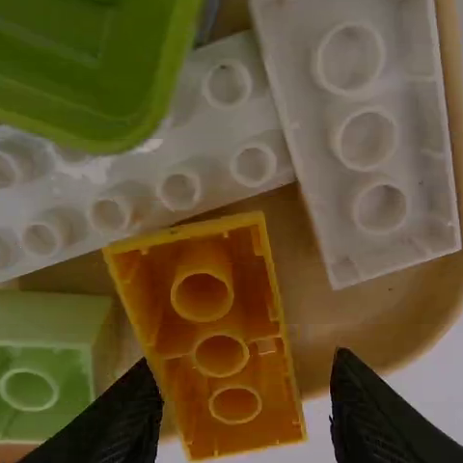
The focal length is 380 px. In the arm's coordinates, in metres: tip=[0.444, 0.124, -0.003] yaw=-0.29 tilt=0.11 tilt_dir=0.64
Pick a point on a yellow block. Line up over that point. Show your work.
Yellow block: pixel (260, 376)
Going straight down, the gripper lands at: (246, 371)
Gap right in the image ≈ 0.004 m
Gap up in the image ≈ 0.000 m
Image right, in the arm's axes = (cos(yaw), sin(yaw)) = (cos(-0.29), sin(-0.29)) = (0.958, -0.286)
Image up, in the arm's axes = (-sin(yaw), cos(yaw)) = (0.286, 0.958)
Move = gap right × image right + gap up × image up = 0.004 × (0.958, -0.286) + 0.000 × (0.286, 0.958) = (0.004, -0.001) m
New position = tip + move = (0.444, 0.124) + (0.004, -0.001) = (0.448, 0.123) m
Distance to move = √(0.004² + (-0.001)²) = 0.004 m
Lined up already (within 0.02 m)? 0.004 < 0.02, so yes
